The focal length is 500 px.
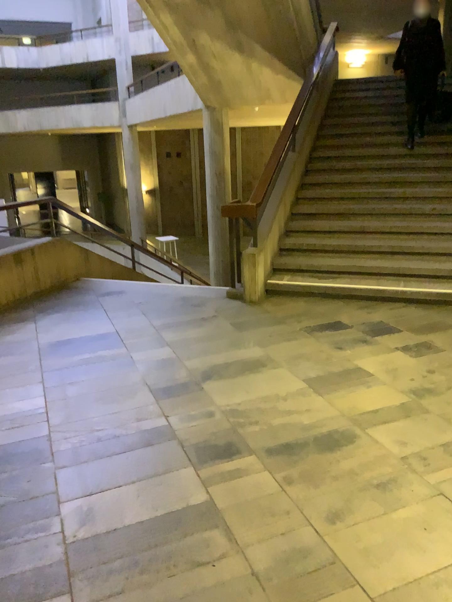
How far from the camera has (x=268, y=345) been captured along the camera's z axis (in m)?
3.68

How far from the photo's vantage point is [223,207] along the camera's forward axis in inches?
180

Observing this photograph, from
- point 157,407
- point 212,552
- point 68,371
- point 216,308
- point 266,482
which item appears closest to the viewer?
point 212,552

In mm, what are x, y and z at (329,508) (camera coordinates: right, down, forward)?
(427, 874, 2037)

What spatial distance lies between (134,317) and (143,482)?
7.41ft

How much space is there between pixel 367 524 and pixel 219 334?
2157 millimetres

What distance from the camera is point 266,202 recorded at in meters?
4.90

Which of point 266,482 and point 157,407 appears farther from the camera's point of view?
point 157,407

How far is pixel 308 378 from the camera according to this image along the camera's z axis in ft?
10.3

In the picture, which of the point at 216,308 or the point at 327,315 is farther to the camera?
the point at 216,308

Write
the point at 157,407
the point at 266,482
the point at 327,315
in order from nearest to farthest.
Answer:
the point at 266,482 → the point at 157,407 → the point at 327,315

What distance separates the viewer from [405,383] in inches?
120

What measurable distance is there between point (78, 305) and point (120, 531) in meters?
3.06

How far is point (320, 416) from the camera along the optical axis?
2.72 m

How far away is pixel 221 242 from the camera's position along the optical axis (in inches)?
191

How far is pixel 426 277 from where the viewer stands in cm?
466

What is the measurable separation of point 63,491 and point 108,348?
1.61m

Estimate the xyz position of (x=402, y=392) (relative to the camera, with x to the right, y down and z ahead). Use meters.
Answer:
(1.05, 0.58, 2.93)

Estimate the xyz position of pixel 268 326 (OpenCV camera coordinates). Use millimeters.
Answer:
(353, 265, 4055)

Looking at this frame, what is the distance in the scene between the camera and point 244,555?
5.94ft

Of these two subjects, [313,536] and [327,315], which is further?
[327,315]

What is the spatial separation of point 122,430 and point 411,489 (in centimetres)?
144

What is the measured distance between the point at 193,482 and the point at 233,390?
880 mm
